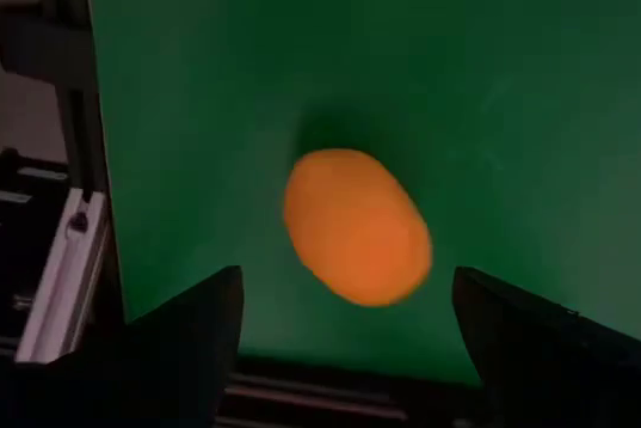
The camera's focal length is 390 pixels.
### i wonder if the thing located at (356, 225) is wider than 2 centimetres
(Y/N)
Y

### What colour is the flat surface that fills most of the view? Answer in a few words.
Dark green

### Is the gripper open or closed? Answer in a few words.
It is open

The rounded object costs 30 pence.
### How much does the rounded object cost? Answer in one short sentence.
It costs 30 pence.

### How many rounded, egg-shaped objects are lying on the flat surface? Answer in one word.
One

